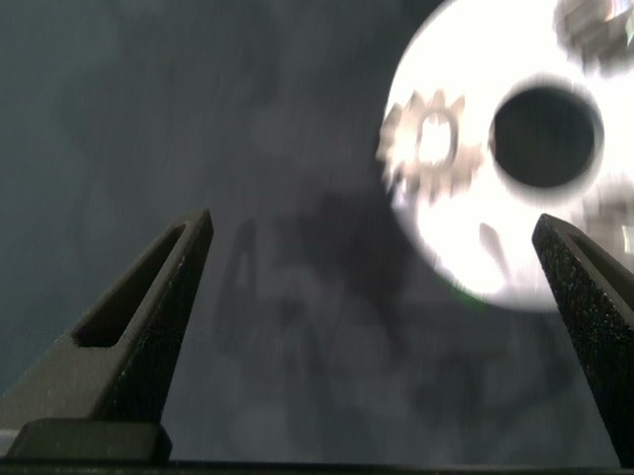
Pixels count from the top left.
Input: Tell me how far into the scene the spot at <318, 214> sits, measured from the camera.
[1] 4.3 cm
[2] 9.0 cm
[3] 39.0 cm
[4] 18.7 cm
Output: [4]
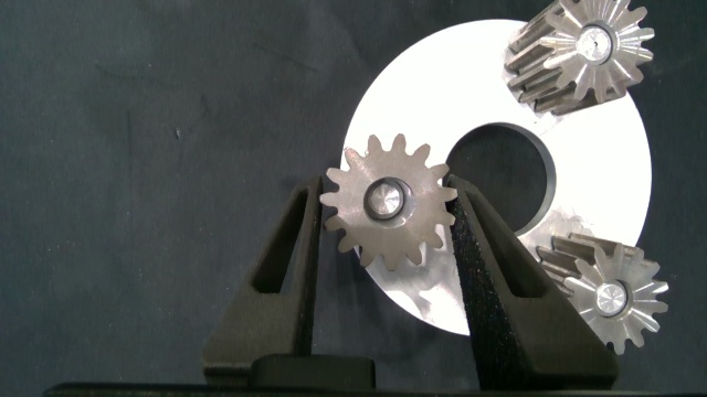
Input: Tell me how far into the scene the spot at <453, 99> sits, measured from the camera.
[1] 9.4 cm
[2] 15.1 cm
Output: [2]
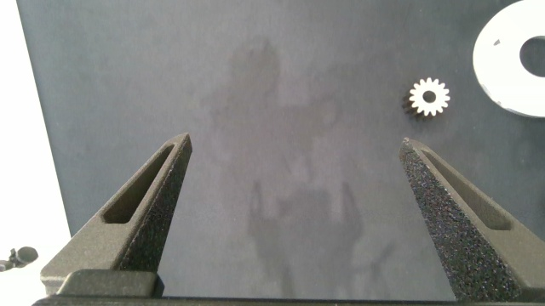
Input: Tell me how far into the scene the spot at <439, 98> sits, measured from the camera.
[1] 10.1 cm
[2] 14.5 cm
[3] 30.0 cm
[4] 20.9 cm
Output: [3]
